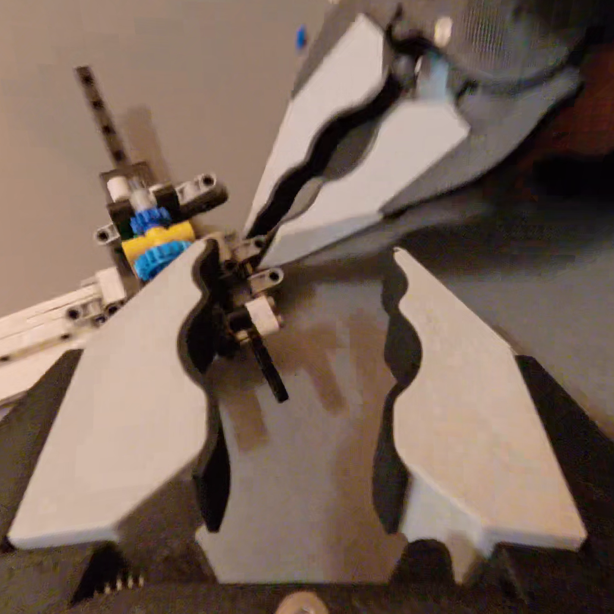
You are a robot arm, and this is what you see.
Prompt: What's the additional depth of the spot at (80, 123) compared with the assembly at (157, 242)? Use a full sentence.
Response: The front-to-back separation from the assembly at (157, 242) back to the spot at (80, 123) is 9.7cm.

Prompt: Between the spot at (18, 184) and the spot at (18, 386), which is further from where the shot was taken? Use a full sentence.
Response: Of the spot at (18, 386) and the spot at (18, 184), the one with the larger depth is the spot at (18, 184).

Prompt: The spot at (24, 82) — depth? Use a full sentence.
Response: Looking through the camera, the spot at (24, 82) is about 27.5cm away.

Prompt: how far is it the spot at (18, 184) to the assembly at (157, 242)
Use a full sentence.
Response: The 3D distance between the spot at (18, 184) and the assembly at (157, 242) comes to 12.7cm.

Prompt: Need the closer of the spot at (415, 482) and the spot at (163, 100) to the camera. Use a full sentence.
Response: Measured from the camera, the closer of the spot at (415, 482) and the spot at (163, 100) is the spot at (415, 482).

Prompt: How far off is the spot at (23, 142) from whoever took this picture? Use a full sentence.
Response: In camera coordinates, the spot at (23, 142) has a depth of 25.4cm.

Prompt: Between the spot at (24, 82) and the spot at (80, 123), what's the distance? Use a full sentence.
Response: A string stretched from the spot at (24, 82) to the spot at (80, 123) would measure 4.9cm.

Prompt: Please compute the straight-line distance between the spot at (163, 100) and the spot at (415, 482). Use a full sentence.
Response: The segment joining the spot at (163, 100) and the spot at (415, 482) has a length of 27.2cm.

